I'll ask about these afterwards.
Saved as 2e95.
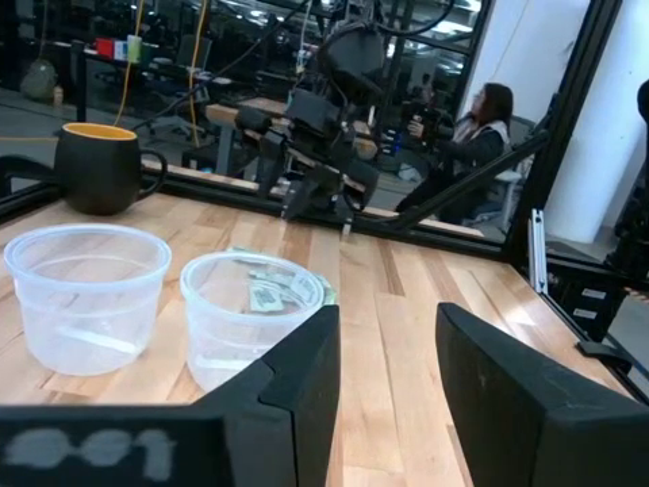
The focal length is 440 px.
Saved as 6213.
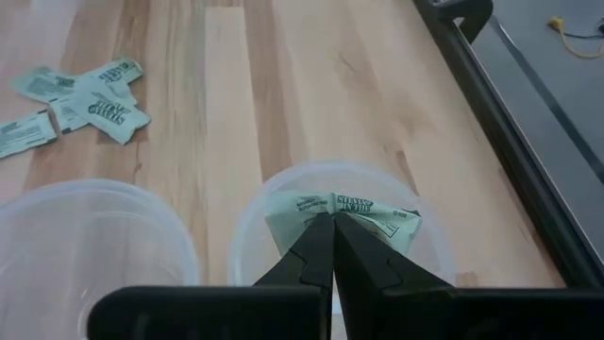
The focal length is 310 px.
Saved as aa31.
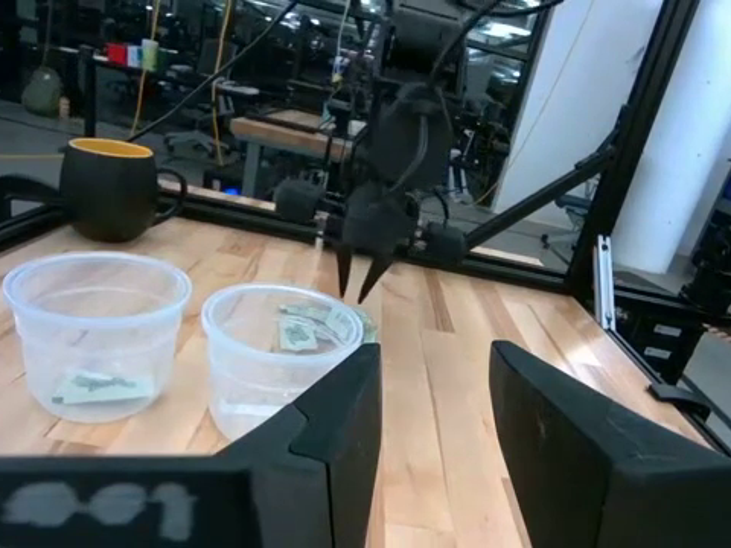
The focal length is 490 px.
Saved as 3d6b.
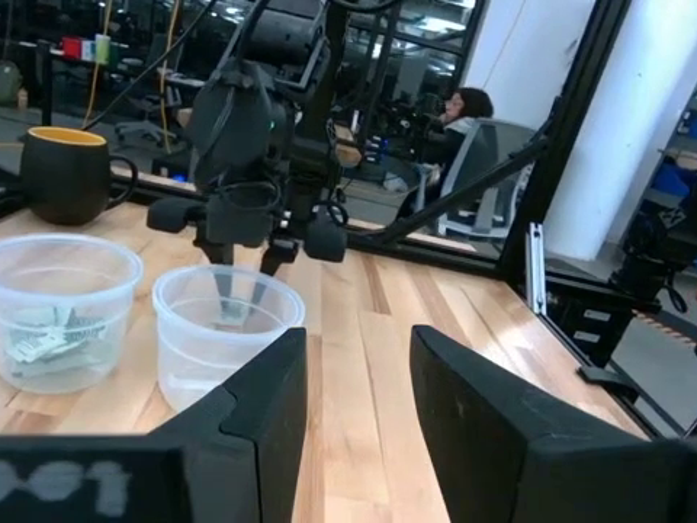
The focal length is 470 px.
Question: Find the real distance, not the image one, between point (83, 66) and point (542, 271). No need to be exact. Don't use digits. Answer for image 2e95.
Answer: Three thousand nine hundred four millimetres.

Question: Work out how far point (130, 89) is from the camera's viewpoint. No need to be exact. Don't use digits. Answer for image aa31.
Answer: Three thousand six hundred twenty-two millimetres.

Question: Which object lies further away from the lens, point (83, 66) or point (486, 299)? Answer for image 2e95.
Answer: Point (83, 66).

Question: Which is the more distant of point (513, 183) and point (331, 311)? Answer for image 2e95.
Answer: Point (513, 183).

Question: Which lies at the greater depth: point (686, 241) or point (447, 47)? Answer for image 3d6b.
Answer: Point (447, 47).

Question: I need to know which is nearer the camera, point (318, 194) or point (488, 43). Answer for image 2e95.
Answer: Point (318, 194).

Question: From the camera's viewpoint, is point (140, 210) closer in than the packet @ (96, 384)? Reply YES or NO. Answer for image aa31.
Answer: NO.

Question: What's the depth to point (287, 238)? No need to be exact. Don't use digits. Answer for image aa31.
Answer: Seven hundred thirty-six millimetres.

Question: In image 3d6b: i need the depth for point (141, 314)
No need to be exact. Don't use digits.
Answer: Four hundred twenty-three millimetres.

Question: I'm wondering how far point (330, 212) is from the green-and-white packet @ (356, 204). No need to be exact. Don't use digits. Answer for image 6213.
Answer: Ten millimetres.

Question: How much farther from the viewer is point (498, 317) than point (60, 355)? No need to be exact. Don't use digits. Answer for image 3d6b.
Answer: Three hundred forty-seven millimetres.

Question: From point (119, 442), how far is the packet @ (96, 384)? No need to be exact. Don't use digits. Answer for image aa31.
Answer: Thirty-eight millimetres.

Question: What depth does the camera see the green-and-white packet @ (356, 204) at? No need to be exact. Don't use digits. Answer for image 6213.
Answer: One hundred eleven millimetres.

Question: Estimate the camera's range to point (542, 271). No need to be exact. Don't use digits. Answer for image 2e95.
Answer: Six hundred seventy-nine millimetres.

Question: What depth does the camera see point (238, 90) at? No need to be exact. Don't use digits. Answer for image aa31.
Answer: Two thousand nine hundred fifty-two millimetres.

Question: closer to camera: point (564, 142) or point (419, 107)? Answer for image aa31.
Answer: Point (419, 107).

